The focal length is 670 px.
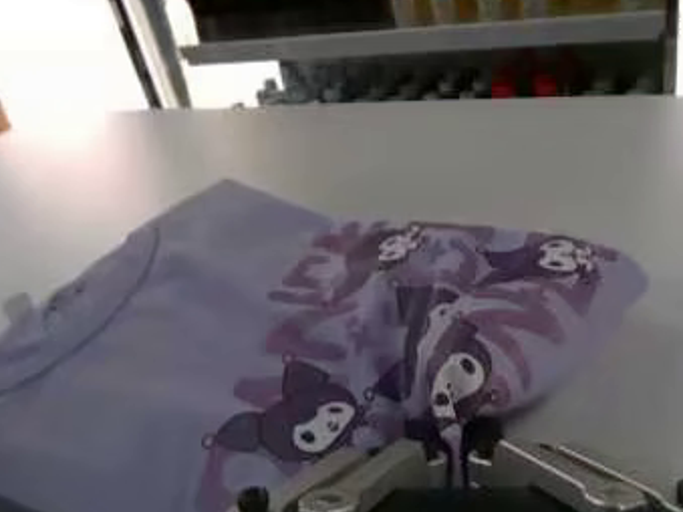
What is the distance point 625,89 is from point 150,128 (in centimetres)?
79.1

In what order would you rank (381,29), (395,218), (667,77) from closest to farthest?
(395,218), (667,77), (381,29)

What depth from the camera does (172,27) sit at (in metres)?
2.18

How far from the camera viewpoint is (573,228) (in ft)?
1.16

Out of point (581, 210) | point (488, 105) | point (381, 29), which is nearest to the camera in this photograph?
point (581, 210)

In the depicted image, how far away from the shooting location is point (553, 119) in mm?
478

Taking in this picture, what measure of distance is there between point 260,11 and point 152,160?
2.420 ft

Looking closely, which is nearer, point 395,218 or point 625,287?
point 625,287

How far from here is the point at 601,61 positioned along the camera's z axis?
113.6cm

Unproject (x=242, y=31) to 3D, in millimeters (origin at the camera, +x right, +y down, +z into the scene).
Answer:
(-176, -413, 1284)

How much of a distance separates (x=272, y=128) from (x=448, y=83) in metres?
0.75

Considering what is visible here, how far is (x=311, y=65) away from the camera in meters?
1.56

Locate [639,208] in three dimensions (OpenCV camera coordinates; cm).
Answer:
(16.6, -2.7, 35.5)

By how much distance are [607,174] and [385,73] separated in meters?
1.07

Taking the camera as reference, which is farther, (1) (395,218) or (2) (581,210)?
(1) (395,218)

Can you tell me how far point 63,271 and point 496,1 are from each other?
2.619ft

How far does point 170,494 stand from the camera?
0.25 meters

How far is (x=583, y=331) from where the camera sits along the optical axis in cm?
24.7

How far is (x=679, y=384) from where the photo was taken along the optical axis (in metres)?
0.24

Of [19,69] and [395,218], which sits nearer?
[395,218]

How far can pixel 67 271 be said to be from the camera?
461 millimetres

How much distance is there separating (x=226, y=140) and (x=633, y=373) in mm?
436

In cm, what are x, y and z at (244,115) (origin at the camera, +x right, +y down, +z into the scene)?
(-8.8, -13.0, 64.9)
